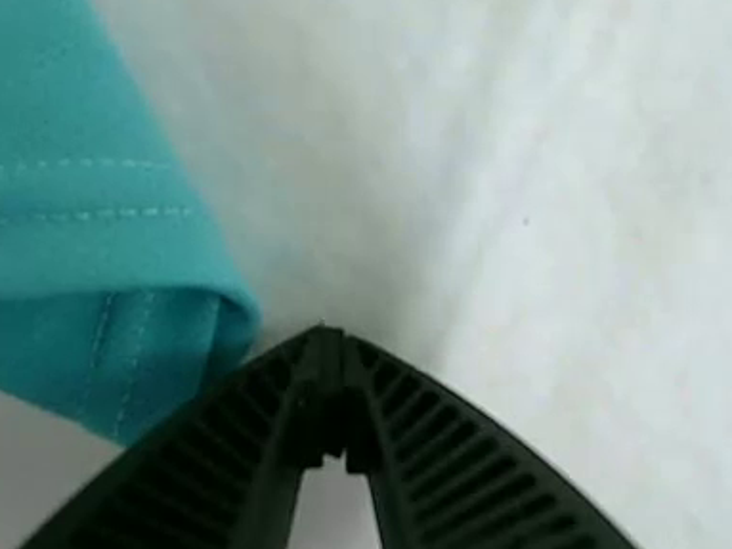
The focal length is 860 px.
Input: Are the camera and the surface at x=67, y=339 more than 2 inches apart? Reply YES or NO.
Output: YES
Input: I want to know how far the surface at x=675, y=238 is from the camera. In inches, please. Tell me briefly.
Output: Roughly 5 inches from the viewpoint.
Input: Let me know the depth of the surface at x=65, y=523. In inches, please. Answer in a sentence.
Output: I'd say 4 inches.
